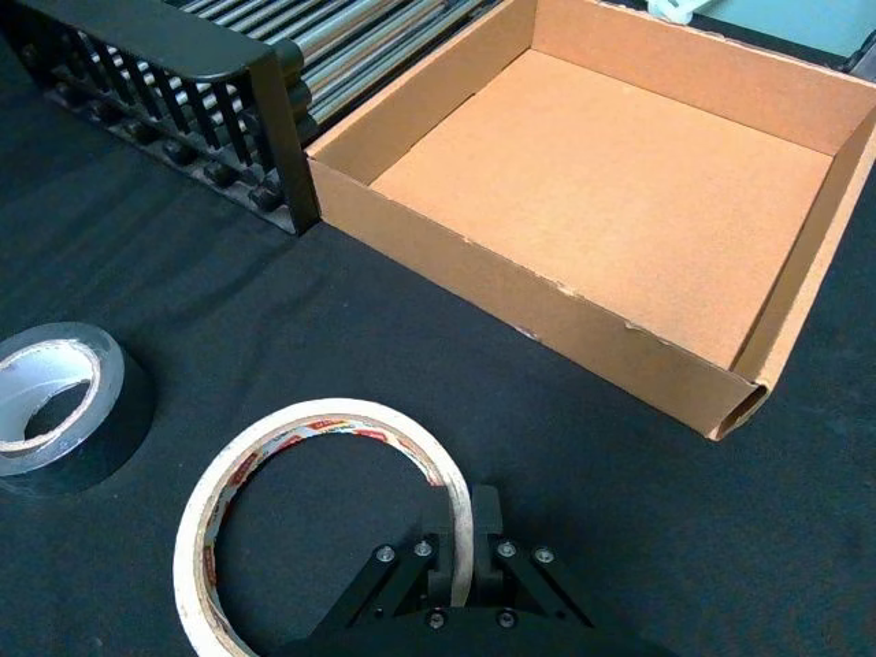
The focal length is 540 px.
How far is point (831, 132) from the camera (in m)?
0.274
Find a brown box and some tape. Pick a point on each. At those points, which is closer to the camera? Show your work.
Brown box: at (631, 184), depth ≈ 27.2 cm
Tape: at (47, 359), depth ≈ 19.4 cm
Depths: 19.4 < 27.2
Answer: tape
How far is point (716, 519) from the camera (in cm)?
17.9
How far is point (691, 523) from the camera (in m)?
0.178
